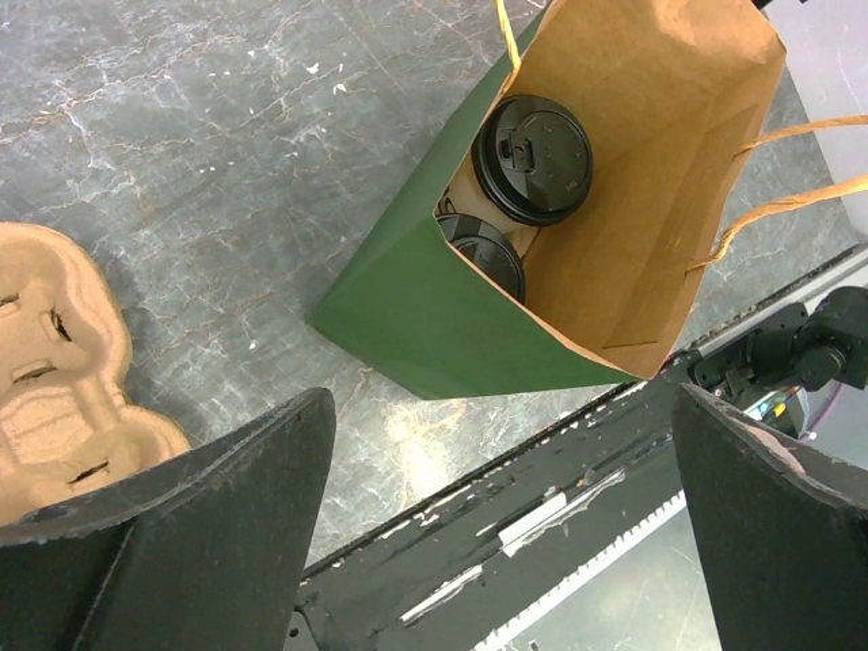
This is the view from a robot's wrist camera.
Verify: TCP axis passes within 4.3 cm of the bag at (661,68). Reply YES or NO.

NO

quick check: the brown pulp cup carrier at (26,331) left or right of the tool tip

Left

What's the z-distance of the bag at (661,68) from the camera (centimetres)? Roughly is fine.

About 35 cm

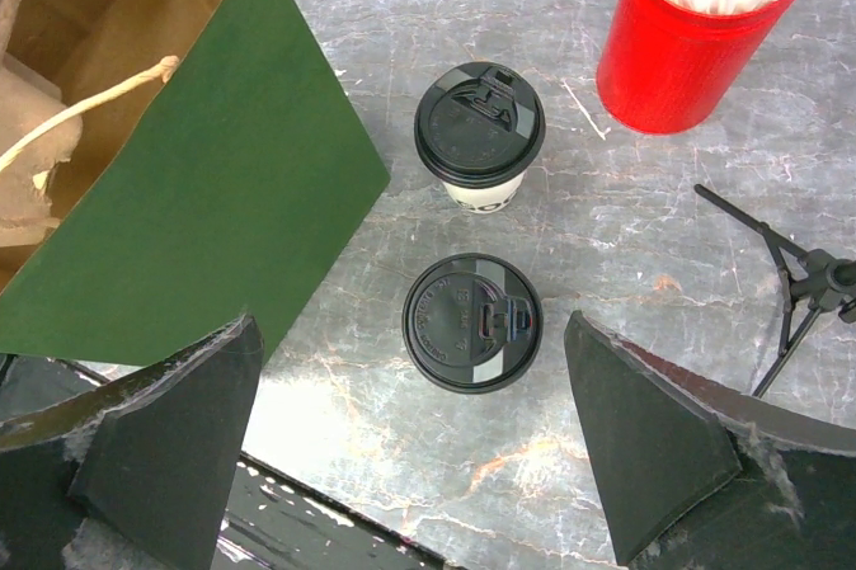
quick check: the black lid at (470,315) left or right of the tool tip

Right

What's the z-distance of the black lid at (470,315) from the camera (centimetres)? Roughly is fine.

About 34 cm

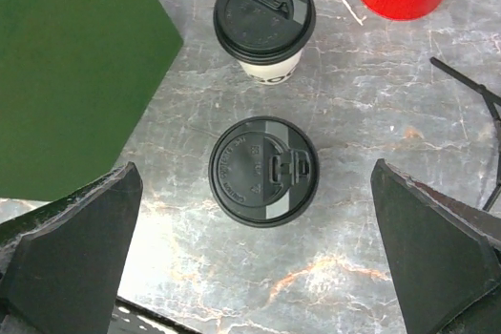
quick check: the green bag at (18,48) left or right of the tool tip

Left

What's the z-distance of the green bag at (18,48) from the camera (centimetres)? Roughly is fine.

About 26 cm

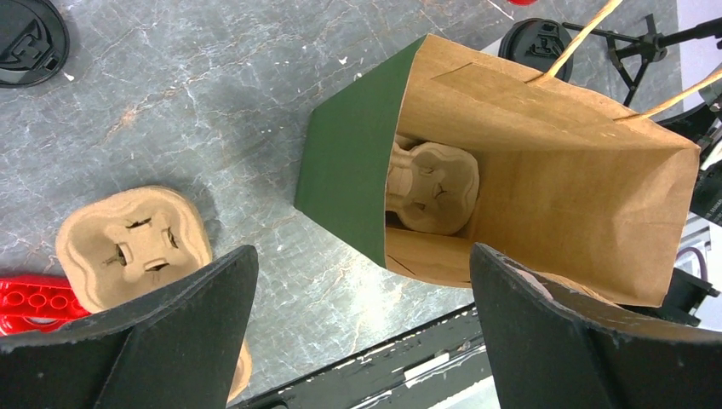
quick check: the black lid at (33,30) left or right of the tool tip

Left

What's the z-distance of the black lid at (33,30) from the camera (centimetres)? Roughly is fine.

About 32 cm

